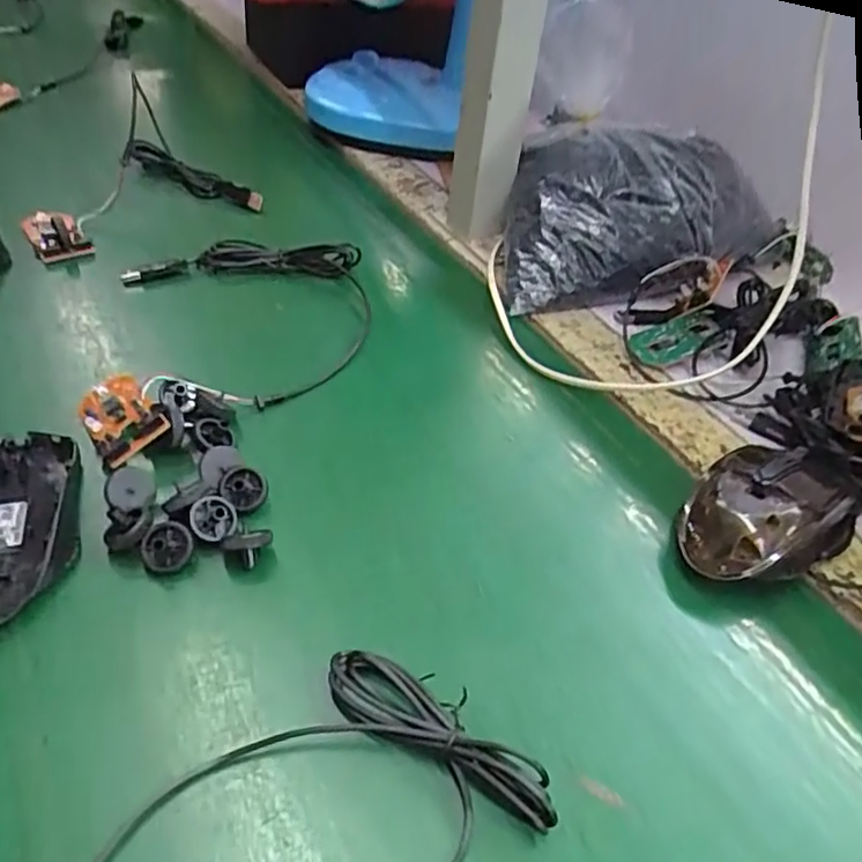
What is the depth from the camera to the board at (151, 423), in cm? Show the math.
Edges: (77, 412), (368, 300)
Real size parallel to the image plane ≈ 20.2 cm
Size in pixels = sqrt((368 - 77)^2 + (412 - 300)^2) = 312 px
Focal length ≈ 700 px
Depth = focal length * real size / size in pixels = 700 * 20.2 / 312 = 45.3 cm
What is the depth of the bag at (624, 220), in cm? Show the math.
Edges: (504, 262), (779, 225)
Real size parallel to the image plane ≈ 22.5 cm
Size in pixels = sqrt((779 - 504)^2 + (262 - 225)^2) = 277 px
Depth = focal length * real size / size in pixels = 700 * 22.5 / 277 = 56.9 cm
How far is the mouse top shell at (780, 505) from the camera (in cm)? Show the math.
Edges: (678, 514), (861, 513)
Real size parallel to the image plane ≈ 9.6 cm
Size in pixels = sqrt((861 - 678)^2 + (514 - 513)^2) = 183 px
Depth = focal length * real size / size in pixels = 700 * 9.6 / 183 = 36.7 cm
